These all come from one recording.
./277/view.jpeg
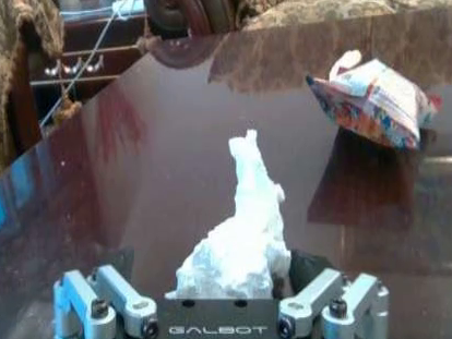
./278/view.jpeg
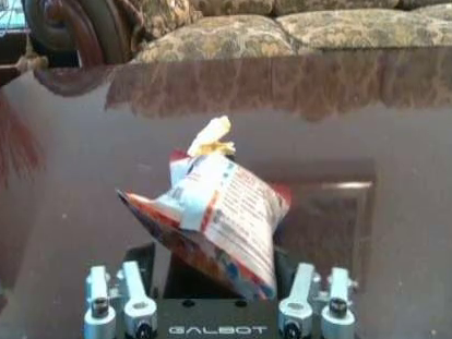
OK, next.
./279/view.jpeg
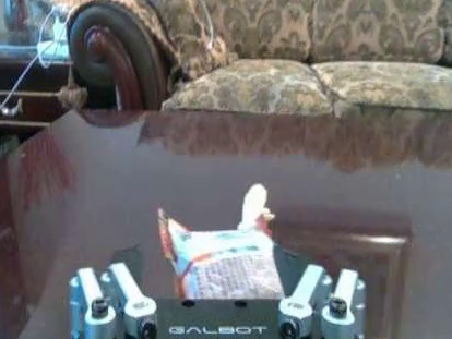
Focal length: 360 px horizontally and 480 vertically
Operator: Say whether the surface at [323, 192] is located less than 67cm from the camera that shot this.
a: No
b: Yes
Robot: b
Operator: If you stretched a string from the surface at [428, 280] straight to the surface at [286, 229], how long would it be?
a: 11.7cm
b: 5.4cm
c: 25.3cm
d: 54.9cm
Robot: a
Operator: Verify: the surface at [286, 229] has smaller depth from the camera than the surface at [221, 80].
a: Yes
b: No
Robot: a
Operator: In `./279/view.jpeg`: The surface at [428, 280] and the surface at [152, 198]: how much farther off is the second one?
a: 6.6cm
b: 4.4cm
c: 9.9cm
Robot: c
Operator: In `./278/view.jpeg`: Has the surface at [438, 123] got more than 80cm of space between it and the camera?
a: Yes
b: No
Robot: b
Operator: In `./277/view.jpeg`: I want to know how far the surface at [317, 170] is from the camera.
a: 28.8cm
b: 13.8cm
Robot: a
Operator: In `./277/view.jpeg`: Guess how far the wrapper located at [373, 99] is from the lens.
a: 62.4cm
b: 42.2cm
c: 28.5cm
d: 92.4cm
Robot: c
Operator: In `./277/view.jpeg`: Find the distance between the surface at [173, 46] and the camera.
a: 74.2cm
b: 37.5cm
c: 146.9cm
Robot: a
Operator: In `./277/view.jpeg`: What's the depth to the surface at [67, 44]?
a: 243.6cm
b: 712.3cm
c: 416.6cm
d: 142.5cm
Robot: d
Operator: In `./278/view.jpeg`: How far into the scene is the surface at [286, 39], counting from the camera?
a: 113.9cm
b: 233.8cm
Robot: a
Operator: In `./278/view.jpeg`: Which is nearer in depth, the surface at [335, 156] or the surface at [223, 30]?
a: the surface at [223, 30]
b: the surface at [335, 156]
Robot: b
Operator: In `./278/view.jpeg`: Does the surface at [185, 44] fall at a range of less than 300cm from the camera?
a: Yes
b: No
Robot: a
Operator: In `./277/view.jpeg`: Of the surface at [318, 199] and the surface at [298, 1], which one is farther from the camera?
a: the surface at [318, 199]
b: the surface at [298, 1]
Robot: b
